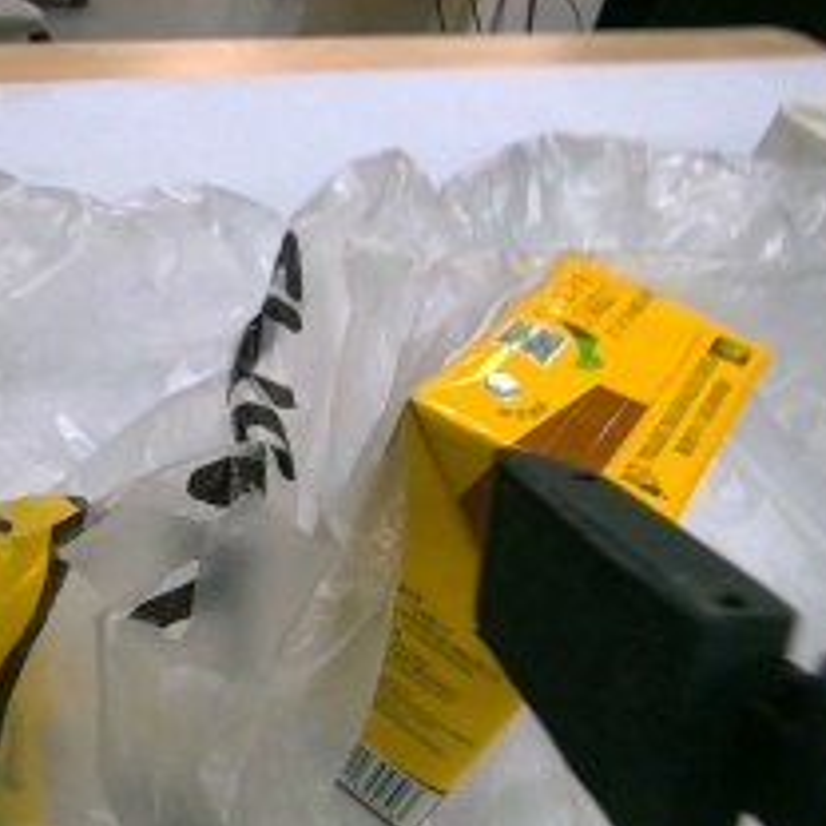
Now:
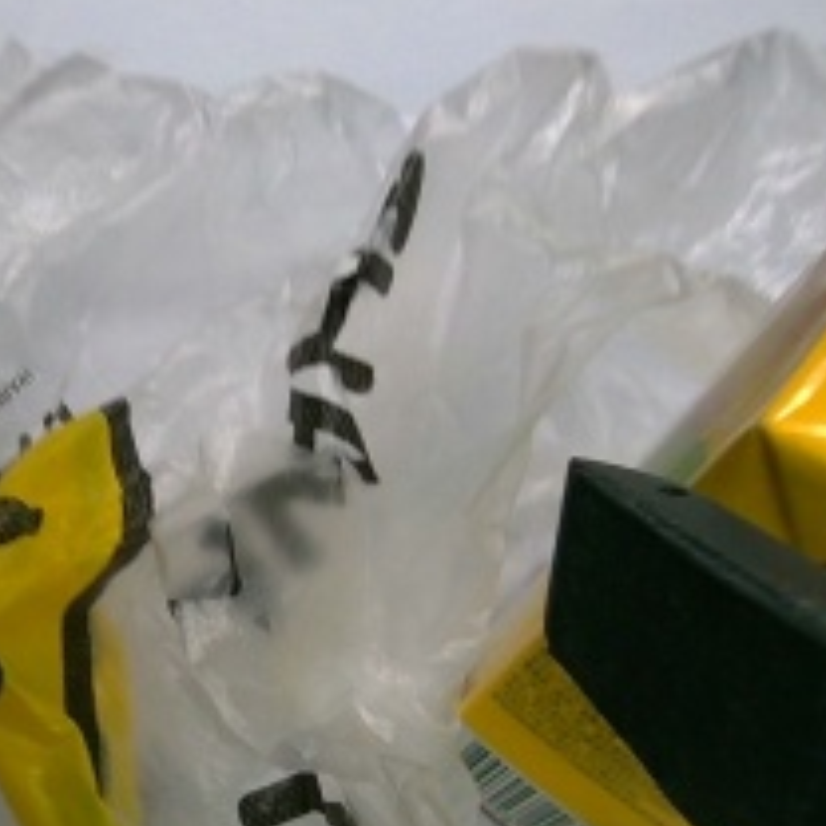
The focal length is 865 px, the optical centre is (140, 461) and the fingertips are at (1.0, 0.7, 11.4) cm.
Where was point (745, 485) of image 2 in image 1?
[409, 442]
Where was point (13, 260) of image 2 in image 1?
out of view
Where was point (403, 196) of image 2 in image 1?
[288, 260]
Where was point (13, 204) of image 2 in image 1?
out of view
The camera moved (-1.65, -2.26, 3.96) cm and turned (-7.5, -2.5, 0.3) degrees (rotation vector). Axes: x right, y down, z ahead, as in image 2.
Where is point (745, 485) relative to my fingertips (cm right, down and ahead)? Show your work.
Match in image 1: (409, 442)
Lens distortion: small
Corrected for the turn = (409, 442) rotated by (7.5, 2.5, -0.3) degrees = (454, 325)
Shift in x = 454 - 745 = -291 px
Pixels from centre = 454 - 140 = 314 px
Depth = (focal length * move right - pixels from centre * move ahead) / shift = (865 * (-1.65) - 314 * 3.96) / (-291) = (-1427.25 - 1243.44) / (-291) = -2670.69 / (-291) = 9.2 cm
Right of the camera = (x - centre x) * depth / focal length = (745 - 140) * 9.2 / 865 = 6.4 cm
Down from the camera = (y - centre y) * depth / focal length = (485 - 461) * 9.2 / 865 = 0.3 cm
From the fingertips = (right, down, depth) - fingertips = (6.4, 0.3, 9.2) - (1.0, 0.7, 11.4) = (5.4, -0.4, -2.2) cm
Would the fingertips close on that exact spot? no
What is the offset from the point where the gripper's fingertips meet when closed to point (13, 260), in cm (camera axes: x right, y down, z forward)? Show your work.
Match in image 1: out of view, so can't triangulate
Depth by eye ~ 18.3 cm
Right of the camera = (x - centre x) * depth / focal length = (13 - 140) * 18.3 / 865 = -2.7 cm
Down from the camera = (y - centre y) * depth / focal length = (260 - 461) * 18.3 / 865 = -4.3 cm
From the fingertips = (right, down, depth) - fingertips = (-2.7, -4.3, 18.3) - (1.0, 0.7, 11.4) = (-3.7, -5.0, 6.9) cm
Would the fingertips close on that exact spot? no
